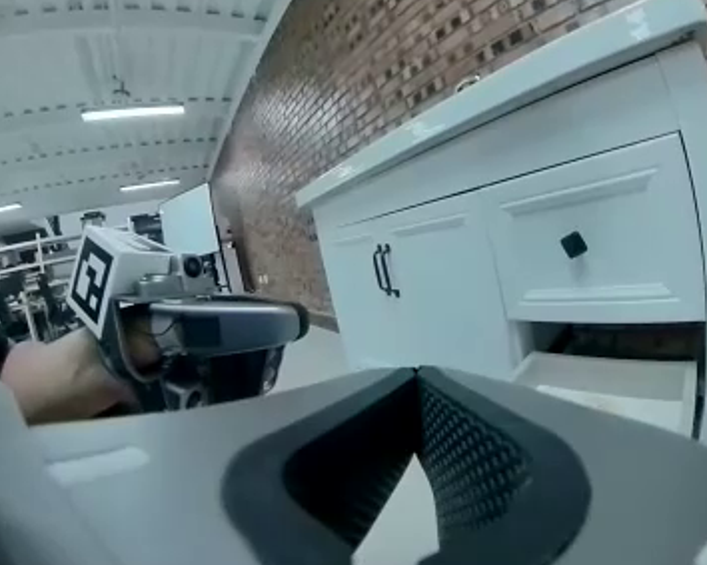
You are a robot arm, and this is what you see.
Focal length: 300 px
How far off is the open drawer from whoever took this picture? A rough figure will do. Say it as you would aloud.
thirteen inches
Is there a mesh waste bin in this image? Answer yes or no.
no
